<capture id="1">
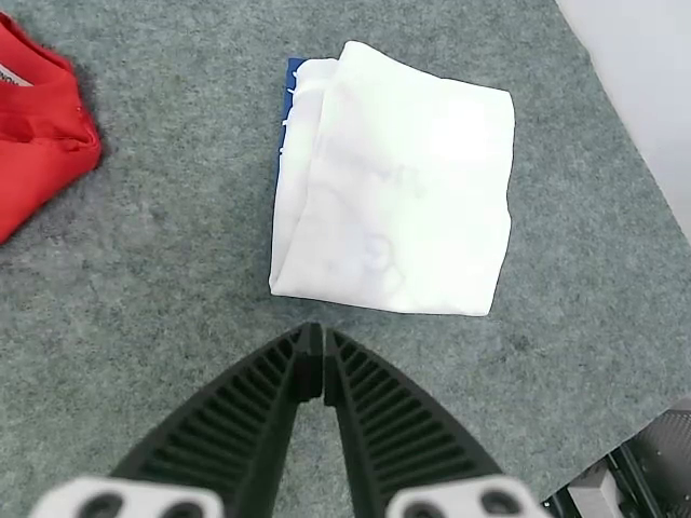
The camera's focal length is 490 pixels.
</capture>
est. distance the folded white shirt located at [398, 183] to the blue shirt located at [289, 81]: 11.7 cm
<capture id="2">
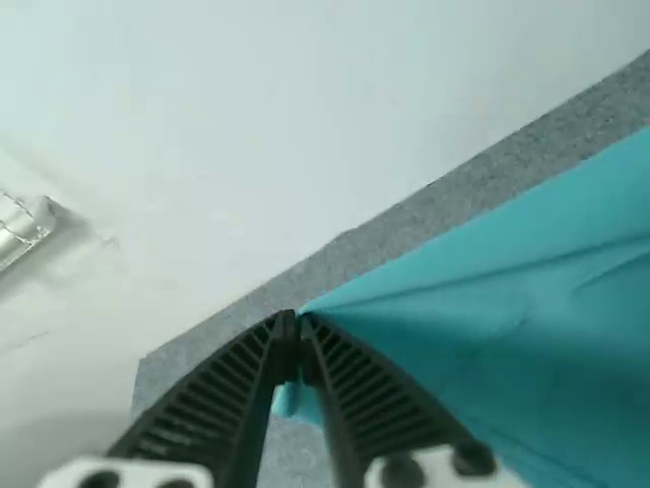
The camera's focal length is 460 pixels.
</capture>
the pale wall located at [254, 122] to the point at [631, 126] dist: 38.6 cm
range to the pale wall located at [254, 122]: 50.5 cm
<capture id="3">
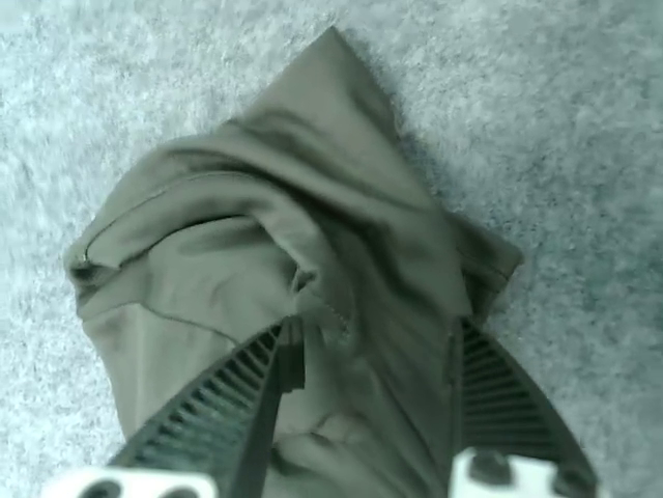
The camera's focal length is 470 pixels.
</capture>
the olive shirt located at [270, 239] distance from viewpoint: 16.7 cm
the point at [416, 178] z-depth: 16.8 cm
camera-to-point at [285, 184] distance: 17.2 cm
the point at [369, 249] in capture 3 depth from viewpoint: 16.6 cm
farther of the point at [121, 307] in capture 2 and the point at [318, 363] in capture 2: the point at [121, 307] in capture 2
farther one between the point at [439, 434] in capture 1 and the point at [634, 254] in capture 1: the point at [634, 254] in capture 1
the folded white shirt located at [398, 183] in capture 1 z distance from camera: 30.2 cm
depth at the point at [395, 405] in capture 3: 14.3 cm
